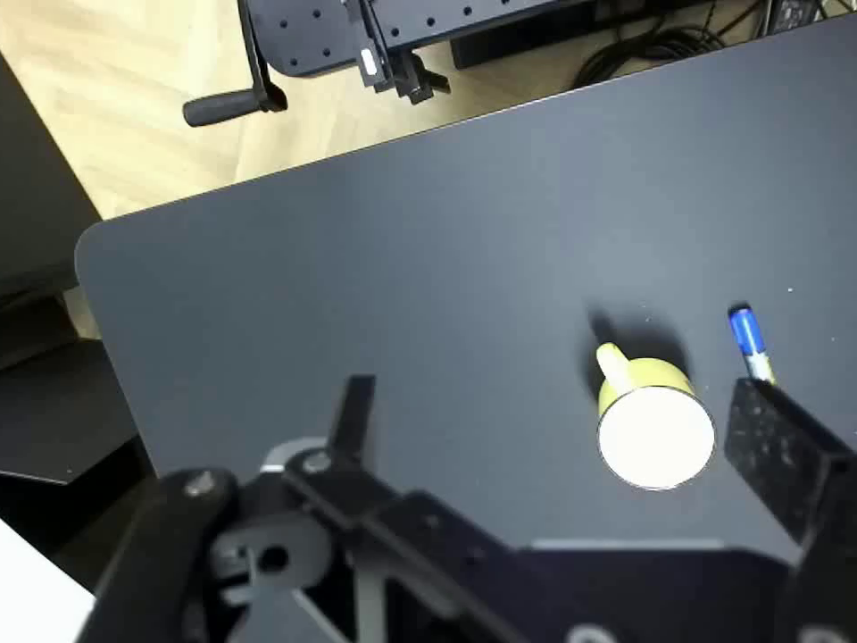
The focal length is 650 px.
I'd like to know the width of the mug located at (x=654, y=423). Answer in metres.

0.087 metres

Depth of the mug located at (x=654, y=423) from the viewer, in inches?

21.1 inches

